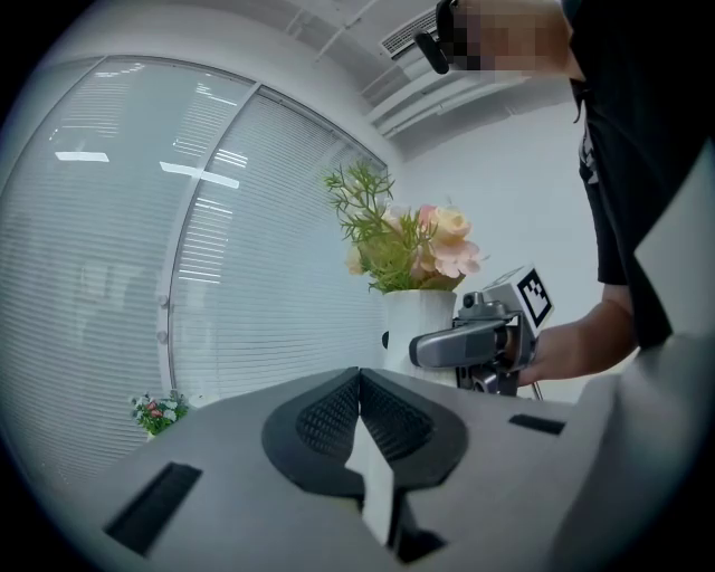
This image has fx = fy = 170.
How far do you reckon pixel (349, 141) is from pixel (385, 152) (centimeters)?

43.8 centimeters

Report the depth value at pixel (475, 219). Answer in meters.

0.957 meters

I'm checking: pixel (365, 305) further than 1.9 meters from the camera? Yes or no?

No

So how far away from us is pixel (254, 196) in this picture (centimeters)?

58.8 centimeters

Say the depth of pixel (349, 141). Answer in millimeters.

993 millimeters

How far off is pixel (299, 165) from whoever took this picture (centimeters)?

73.8 centimeters

